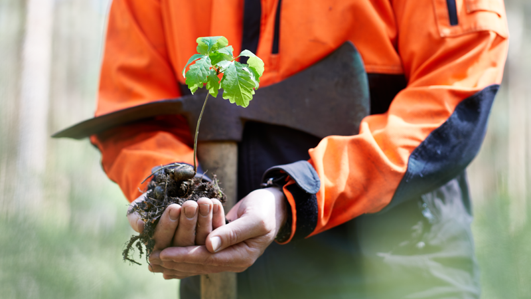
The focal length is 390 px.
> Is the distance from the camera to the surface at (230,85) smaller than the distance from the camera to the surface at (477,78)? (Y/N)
Y
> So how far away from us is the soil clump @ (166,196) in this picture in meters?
0.538 metres
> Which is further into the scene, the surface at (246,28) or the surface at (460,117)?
the surface at (246,28)
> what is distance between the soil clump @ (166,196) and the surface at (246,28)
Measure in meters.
0.370 metres
